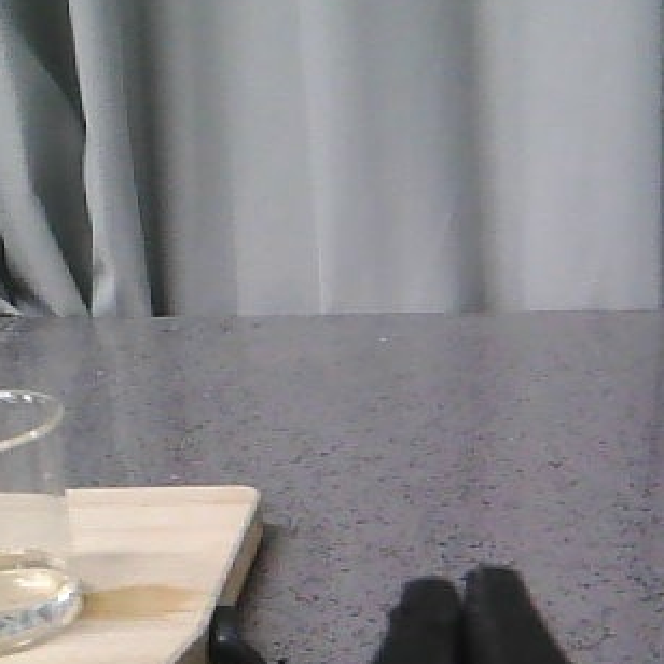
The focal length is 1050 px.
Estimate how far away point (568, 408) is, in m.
0.53
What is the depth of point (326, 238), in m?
0.70
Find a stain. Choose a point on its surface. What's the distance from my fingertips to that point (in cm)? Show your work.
Where the fingertips would meet: pixel (475, 650), depth ≈ 11.7 cm
Stain: pixel (143, 600), depth ≈ 31.9 cm
Forward = object depth - fingertip depth = 31.9 - 11.7 = 20.2 cm
Right of the fingertips ≈ -9.9 cm
Down from the fingertips ≈ 3.9 cm
Straight-line distance = √(forward² + right² + down²) = √(20.2² + (-9.9)² + 3.9²) = 22.8 cm
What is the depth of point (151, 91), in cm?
69.3
